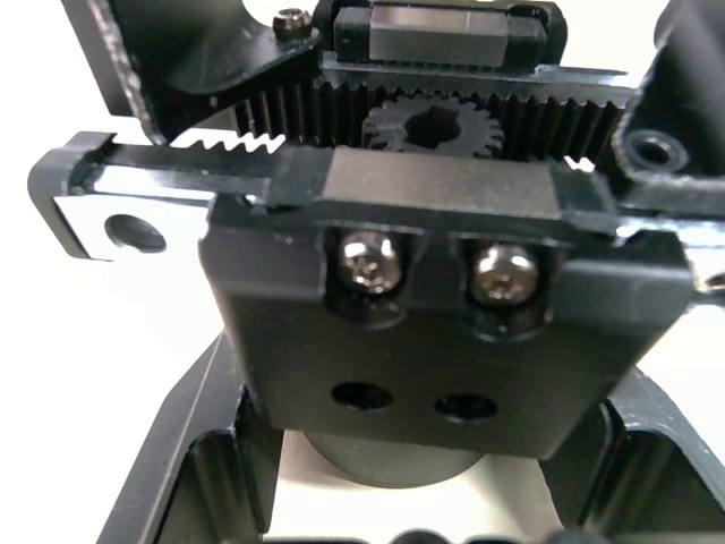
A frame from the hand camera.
Prompt: What distance separates point (496, 30) from the camera?
Response: 6.7 centimetres

Prompt: Point (547, 111) is how far from point (315, 34)?
Response: 3.6 centimetres

Prompt: How far is point (606, 96) from me, looking through this camera?
Response: 6.7 centimetres

Prompt: what is distance between point (606, 96) and point (506, 468)
Response: 6.6 centimetres

Prompt: Give the range difference of point (506, 468) relative to point (315, 34).
Response: 2.1 centimetres

Prompt: Depth reading at point (309, 127)?
Response: 6.8 centimetres

